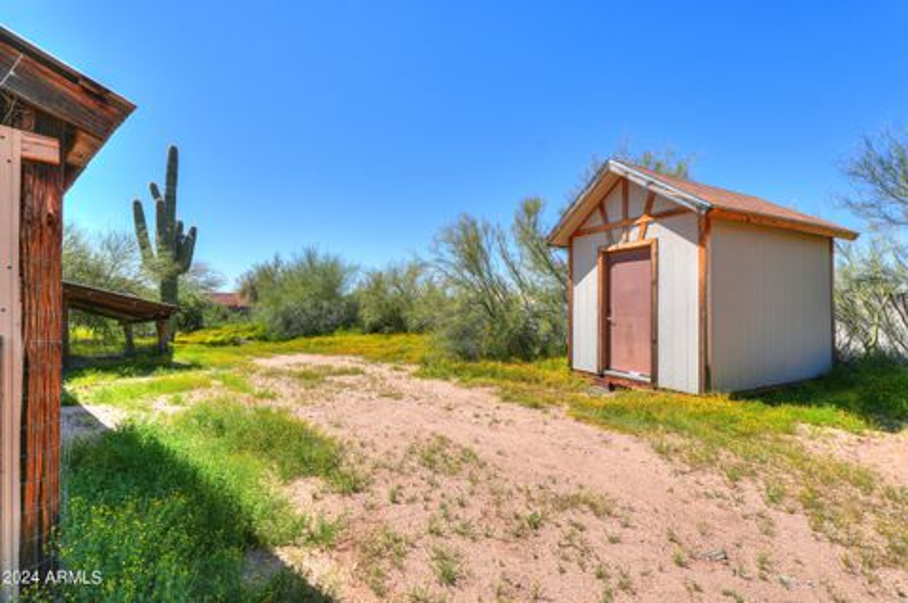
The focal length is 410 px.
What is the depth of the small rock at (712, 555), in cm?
257.8
